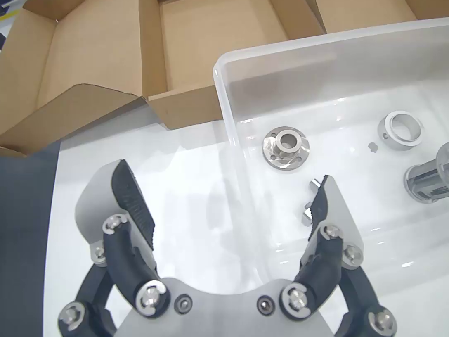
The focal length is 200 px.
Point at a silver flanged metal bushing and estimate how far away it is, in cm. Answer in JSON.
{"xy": [285, 147], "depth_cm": 22.2}
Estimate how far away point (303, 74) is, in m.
0.216
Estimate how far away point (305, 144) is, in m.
0.233
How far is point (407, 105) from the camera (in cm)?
24.3
